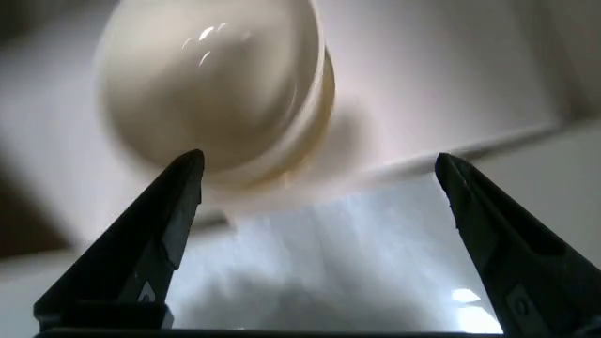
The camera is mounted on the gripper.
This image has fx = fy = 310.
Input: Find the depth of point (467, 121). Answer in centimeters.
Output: 22
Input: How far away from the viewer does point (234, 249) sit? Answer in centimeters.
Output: 68
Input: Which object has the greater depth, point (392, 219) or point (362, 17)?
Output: point (392, 219)
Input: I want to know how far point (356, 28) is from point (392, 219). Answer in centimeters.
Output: 44
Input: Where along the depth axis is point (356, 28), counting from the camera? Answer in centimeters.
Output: 25
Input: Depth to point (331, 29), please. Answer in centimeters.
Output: 25
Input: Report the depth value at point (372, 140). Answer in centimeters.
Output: 24
